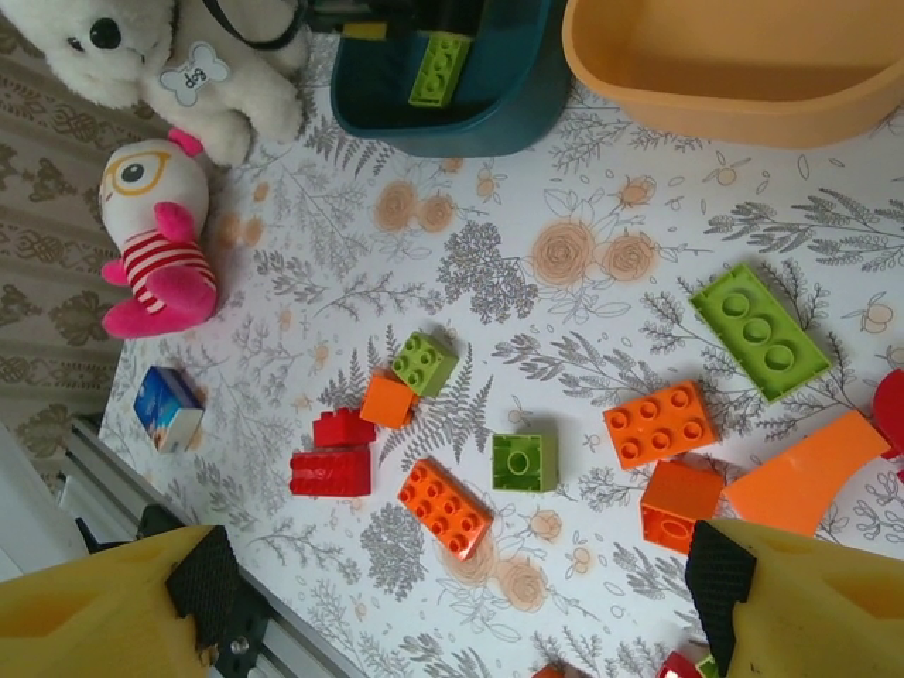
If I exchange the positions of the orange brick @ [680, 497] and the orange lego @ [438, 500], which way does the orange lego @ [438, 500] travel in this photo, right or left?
right
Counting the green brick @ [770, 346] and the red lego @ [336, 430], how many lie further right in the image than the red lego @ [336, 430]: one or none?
one
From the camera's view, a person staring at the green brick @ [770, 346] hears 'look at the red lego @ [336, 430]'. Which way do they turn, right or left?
left
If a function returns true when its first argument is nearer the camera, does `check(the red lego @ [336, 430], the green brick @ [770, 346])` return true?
no
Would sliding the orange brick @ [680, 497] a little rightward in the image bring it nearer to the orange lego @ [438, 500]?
no
